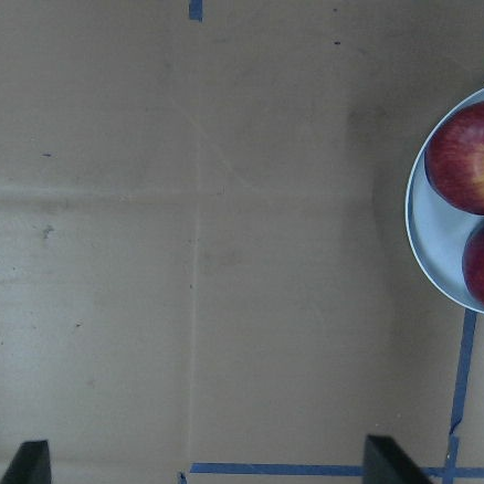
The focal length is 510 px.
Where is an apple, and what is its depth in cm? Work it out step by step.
Pixel: (471, 151)
Opposite edges: (470, 105), (470, 212)
Size in the image = 212 − 105 = 107 px
True size ≈ 7.4 cm
Depth = focal length × true size ÷ size in the image = 510 × 7.4 ÷ 107 = 35.3 cm
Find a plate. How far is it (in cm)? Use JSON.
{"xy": [440, 229], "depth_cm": 40.8}
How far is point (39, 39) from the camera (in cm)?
39.0
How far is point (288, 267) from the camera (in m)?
0.420
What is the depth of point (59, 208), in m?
0.412
